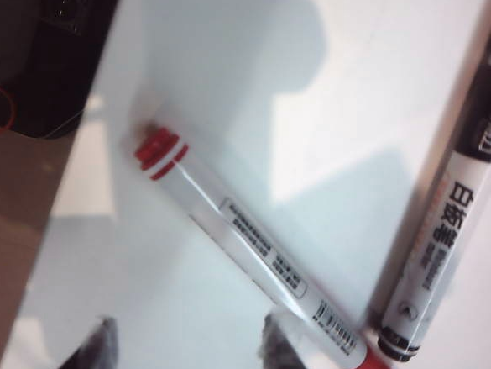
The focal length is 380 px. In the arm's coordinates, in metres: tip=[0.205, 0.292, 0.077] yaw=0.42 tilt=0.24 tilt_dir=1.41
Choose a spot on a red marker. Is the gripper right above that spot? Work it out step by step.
Red marker: at (239, 239)
Spot straight below the gripper: (188, 226)
Gap right in the picture: about 0.017 m
Gap up in the picture: about 0.003 m
Picture right, in the arm's axes = (cos(yaw), sin(yaw)) = (cos(0.42), sin(0.42)) = (0.913, 0.408)
Picture up, in the arm's axes = (-sin(yaw), cos(yaw)) = (-0.408, 0.913)
Move = gap right * picture right + gap up * picture up = 0.017 * (0.913, 0.408) + 0.003 * (-0.408, 0.913) = (0.014, 0.010) m
Target = tip + move = (0.205, 0.292) + (0.014, 0.010) = (0.219, 0.302) m
Distance to move = sqrt(0.014^2 + 0.010^2) = 0.017 m
Lined up (within 0.02 m)? 0.017 < 0.02, so yes
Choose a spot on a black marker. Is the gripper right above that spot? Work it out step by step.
Black marker: at (441, 248)
Spot straight below the gripper: (188, 226)
Gap right in the picture: about 0.087 m
Gap up in the picture: about -0.003 m
Picture right, in the arm's axes = (cos(yaw), sin(yaw)) = (cos(0.42), sin(0.42)) = (0.913, 0.408)
Picture up, in the arm's axes = (-sin(yaw), cos(yaw)) = (-0.408, 0.913)
Move = gap right * picture right + gap up * picture up = 0.087 * (0.913, 0.408) + (-0.003) * (-0.408, 0.913) = (0.081, 0.033) m
Target = tip + move = (0.205, 0.292) + (0.081, 0.033) = (0.286, 0.325) m
Distance to move = sqrt(0.081^2 + 0.033^2) = 0.087 m
Lined up (within 0.02 m)? 0.087 >= 0.02, so no
